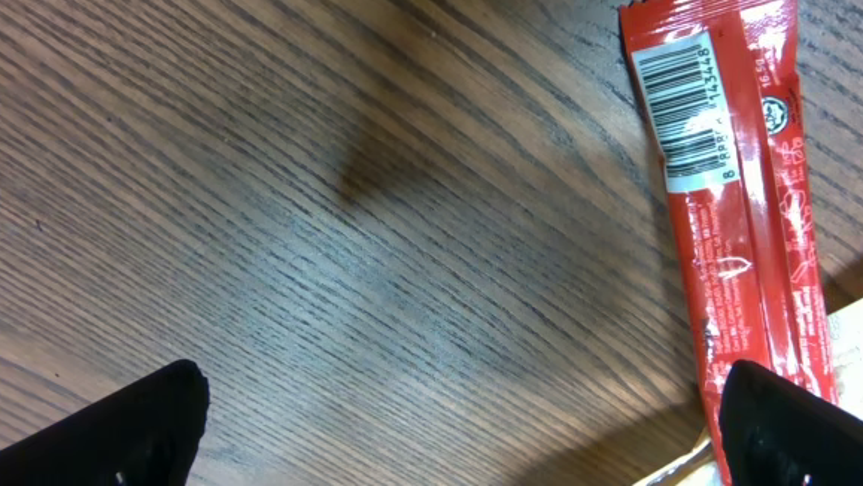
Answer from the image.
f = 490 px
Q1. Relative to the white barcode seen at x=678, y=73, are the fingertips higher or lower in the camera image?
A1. lower

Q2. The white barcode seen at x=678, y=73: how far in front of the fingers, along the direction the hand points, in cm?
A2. 3.6cm

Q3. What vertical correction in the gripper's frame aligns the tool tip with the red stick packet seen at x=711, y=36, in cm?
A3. up: 6.2cm

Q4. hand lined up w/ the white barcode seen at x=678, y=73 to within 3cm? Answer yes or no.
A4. no

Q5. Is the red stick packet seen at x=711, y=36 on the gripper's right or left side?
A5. right

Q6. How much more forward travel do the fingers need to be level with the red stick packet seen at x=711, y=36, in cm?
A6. 3.6cm

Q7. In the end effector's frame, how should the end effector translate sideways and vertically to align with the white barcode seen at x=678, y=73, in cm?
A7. right: 4.9cm and up: 5.5cm

